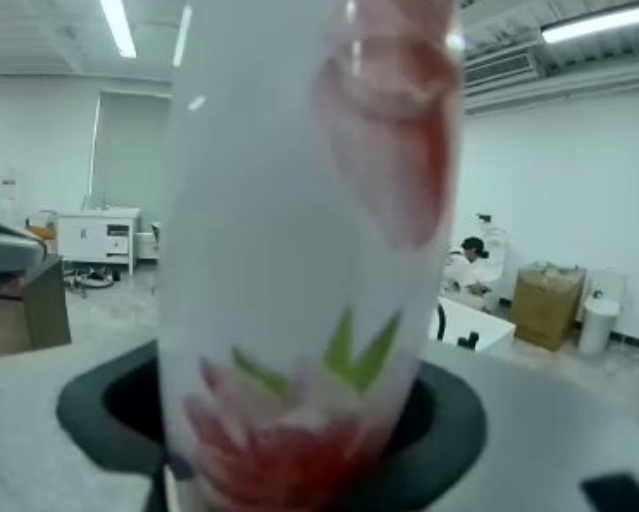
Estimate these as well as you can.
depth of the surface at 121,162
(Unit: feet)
About 8.7 ft.
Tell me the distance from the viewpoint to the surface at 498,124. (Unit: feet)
8.9 ft from the camera.
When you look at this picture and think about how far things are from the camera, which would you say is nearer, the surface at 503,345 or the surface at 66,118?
Should be the surface at 503,345.
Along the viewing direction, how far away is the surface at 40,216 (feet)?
I'd say 6.8 ft.
